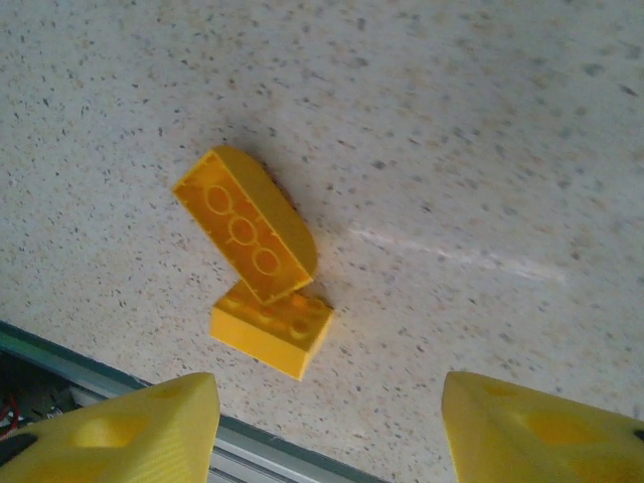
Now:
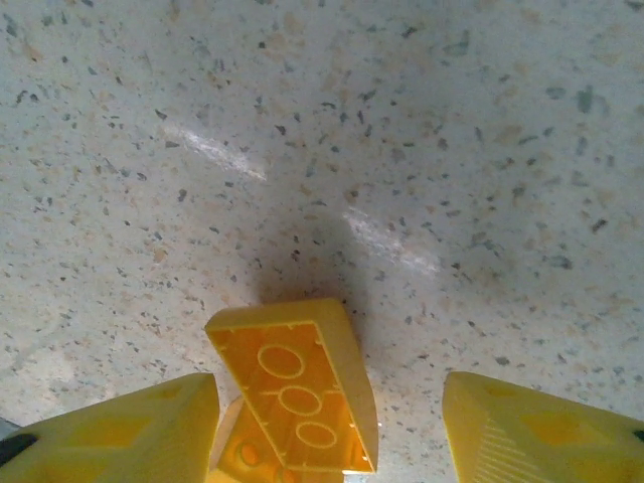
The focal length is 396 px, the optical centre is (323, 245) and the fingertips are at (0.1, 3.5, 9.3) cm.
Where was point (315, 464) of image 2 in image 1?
[278, 292]
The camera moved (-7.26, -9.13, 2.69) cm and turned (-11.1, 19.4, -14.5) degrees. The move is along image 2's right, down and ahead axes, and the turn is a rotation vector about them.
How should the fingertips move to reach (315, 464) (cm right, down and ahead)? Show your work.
Match in image 1: (278, 292)
Lens distortion: small
Corrected for the turn = (278, 292) rotated by (11.1, -19.4, 14.5) degrees = (130, 183)
Shift in y = 183 - 464 = -281 px
Pixels from centre = 183 - 245 = -62 px
Depth = (focal length * move down - pixels from centre * move ahead) / shift = (396 * (-9.13) - (-62) * 2.69) / (-281) = (-3615.48 - (-166.78)) / (-281) = -3448.7 / (-281) = 12.3 cm
Right of the camera = (x - centre x) * depth / focal length = (315 - 323) * 12.3 / 396 = -0.2 cm
Down from the camera = (y - centre y) * depth / focal length = (464 - 245) * 12.3 / 396 = 6.8 cm
Offset = (right, down, depth) - fingertips = (-0.2, 6.8, 12.3) - (0.1, 3.5, 9.3) = (-0.3, 3.3, 3.0) cm
If I closed now, would that point be between the fingertips? no
